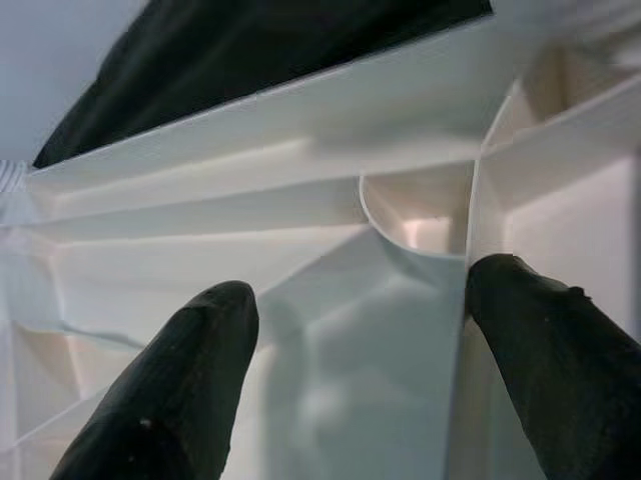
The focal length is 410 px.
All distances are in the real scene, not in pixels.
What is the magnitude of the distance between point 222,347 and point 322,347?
0.072 metres

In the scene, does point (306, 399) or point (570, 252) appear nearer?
point (570, 252)

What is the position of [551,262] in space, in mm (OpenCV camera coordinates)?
(63, 7, 113)

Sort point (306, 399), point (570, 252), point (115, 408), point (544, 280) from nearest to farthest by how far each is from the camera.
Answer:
1. point (115, 408)
2. point (544, 280)
3. point (570, 252)
4. point (306, 399)

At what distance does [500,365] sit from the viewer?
0.278 ft

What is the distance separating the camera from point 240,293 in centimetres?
9.6

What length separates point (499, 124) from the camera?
11.3cm

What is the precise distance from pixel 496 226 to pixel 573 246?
20 mm

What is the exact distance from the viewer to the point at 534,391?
0.240 feet

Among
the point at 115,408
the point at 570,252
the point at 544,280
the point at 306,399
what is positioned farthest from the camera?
the point at 306,399

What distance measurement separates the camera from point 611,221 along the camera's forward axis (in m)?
0.109

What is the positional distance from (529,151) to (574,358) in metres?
0.068

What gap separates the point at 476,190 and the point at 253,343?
0.072 m

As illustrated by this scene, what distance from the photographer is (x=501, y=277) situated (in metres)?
0.089

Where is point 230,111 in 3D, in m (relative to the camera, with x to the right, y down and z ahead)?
(-0.045, -0.061, 0.194)

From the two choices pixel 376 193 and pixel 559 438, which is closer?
pixel 559 438

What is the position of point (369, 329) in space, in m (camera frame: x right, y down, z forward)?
(0.015, 0.030, 0.137)

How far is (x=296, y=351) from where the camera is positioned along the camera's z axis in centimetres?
14.9

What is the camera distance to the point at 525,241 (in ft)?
0.391

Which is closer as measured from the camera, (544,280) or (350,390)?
(544,280)

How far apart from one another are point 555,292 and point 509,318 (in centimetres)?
1.1

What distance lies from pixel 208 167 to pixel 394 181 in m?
0.116

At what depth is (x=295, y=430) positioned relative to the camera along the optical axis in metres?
0.145
